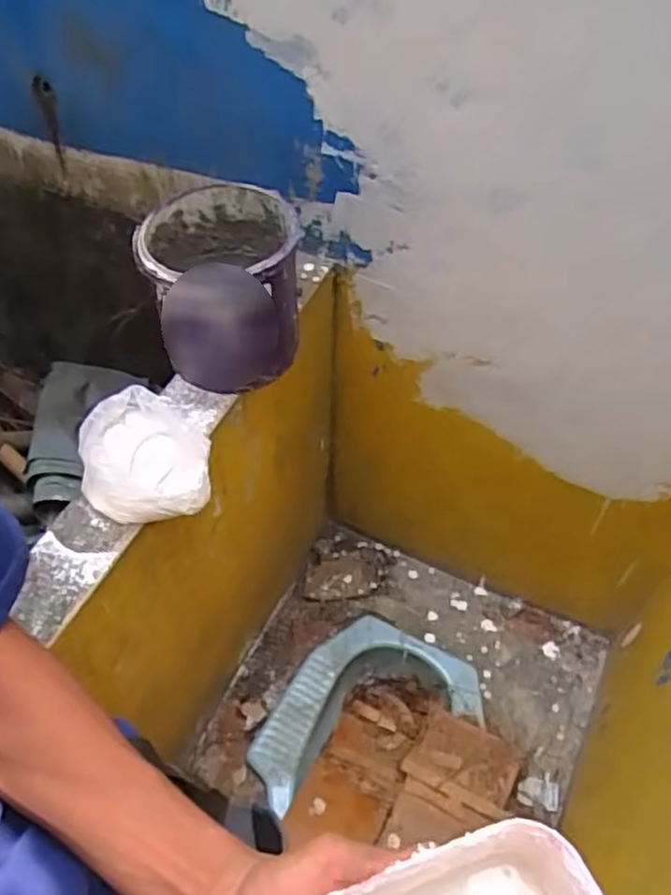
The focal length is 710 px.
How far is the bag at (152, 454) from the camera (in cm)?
80.8
